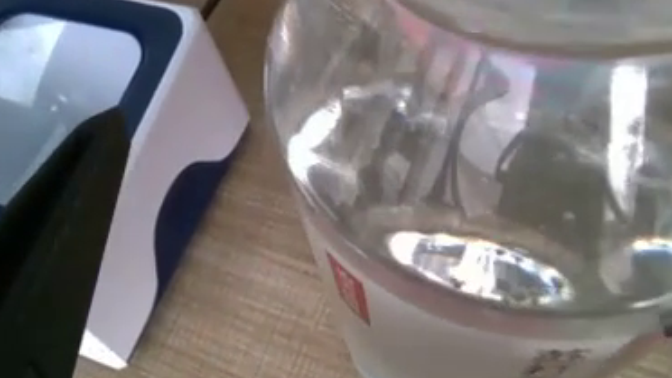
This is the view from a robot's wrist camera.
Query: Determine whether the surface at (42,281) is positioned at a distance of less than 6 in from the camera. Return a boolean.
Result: true
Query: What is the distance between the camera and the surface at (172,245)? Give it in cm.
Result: 22 cm
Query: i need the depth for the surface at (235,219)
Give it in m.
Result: 0.23 m
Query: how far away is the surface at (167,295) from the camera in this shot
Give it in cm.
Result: 22 cm
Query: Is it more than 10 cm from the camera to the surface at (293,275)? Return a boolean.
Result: true
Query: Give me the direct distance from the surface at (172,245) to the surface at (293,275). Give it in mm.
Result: 46 mm
